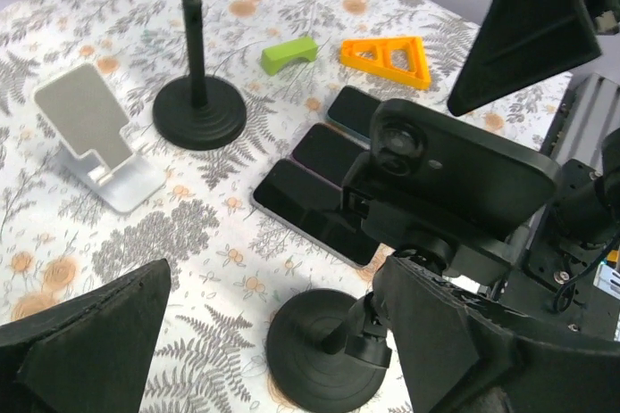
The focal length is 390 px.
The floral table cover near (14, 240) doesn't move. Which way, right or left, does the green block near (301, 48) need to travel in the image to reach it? Left
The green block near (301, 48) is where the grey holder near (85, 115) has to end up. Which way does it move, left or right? Right
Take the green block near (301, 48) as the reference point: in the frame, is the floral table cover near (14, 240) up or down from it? Down
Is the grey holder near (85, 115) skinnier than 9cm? No
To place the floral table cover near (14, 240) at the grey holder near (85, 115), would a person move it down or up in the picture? Up
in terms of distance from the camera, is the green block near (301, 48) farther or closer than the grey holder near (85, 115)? Farther
